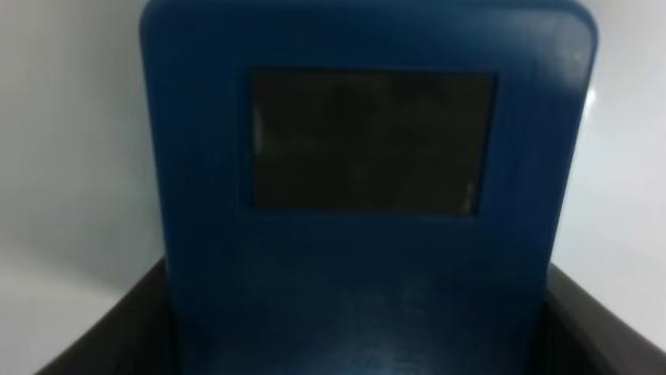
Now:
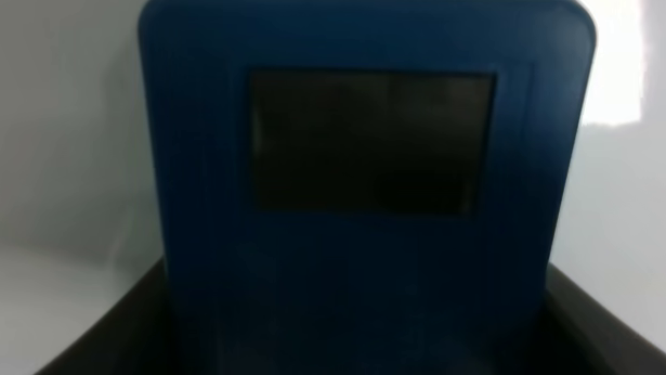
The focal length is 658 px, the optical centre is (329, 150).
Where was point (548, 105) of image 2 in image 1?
moved
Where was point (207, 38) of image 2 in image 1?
moved
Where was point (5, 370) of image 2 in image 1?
out of view
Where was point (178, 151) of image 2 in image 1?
moved
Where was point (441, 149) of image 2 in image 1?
moved
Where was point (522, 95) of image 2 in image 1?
moved
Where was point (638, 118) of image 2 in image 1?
out of view
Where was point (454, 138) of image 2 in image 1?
moved
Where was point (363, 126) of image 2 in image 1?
moved
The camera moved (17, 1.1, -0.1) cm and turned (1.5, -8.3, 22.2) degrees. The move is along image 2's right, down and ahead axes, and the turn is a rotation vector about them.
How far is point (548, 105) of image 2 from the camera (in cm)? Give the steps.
Same point in image 1: it moved, so can't triangulate
Depth by eye ≈ 8.2 cm
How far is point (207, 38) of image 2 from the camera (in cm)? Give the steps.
Same point in image 1: it moved, so can't triangulate
Depth by eye ≈ 7.8 cm
